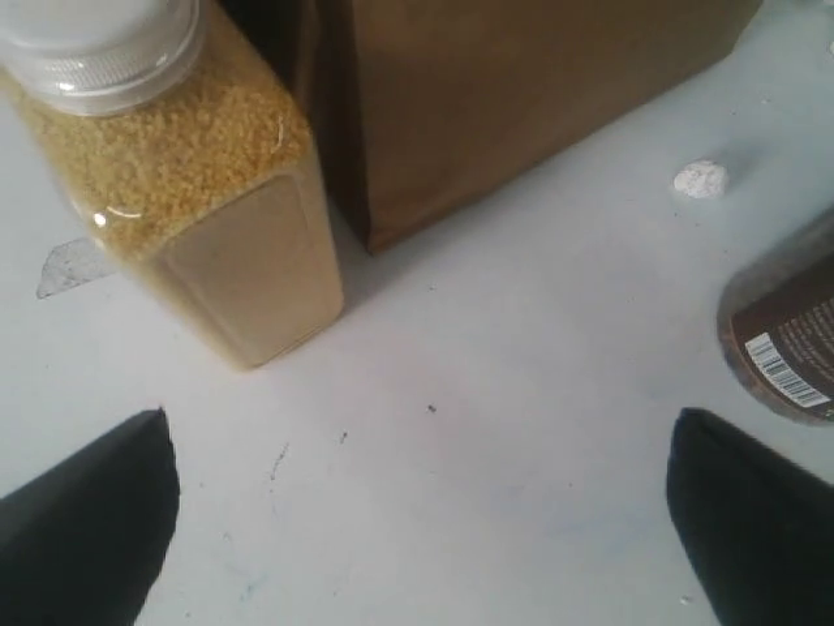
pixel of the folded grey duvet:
Folded grey duvet not visible
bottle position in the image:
x=184, y=183
